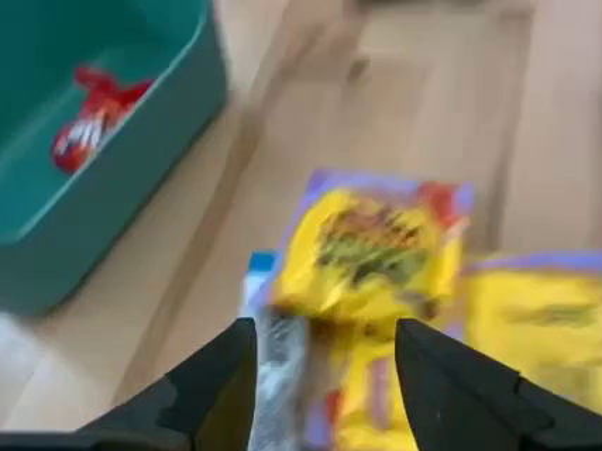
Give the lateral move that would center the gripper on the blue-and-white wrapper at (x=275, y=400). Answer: Laterally, the blue-and-white wrapper at (x=275, y=400) lies away from the gripper tips by 14 mm to the left.
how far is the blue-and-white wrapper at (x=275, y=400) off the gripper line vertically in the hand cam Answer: Aligning the fingers with the blue-and-white wrapper at (x=275, y=400), as seen in the wrist camera, takes a vertical move of 44 mm down.
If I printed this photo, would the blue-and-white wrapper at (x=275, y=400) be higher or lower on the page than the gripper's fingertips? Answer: The blue-and-white wrapper at (x=275, y=400) is lower in the photo.
